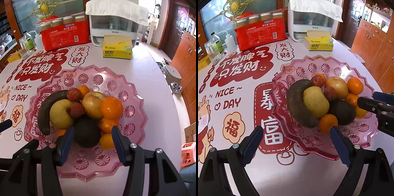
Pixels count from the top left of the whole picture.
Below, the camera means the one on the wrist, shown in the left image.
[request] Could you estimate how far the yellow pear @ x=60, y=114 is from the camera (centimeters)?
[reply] That's 17.5 cm.
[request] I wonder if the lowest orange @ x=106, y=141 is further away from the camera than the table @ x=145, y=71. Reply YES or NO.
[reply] NO
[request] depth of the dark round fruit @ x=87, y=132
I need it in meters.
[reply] Close to 0.165 m.
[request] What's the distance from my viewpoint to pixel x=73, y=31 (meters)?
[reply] About 0.411 m from the camera.
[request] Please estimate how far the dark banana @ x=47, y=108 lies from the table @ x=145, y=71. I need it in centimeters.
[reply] Roughly 38.9 cm.
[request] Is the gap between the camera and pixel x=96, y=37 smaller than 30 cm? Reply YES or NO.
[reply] NO
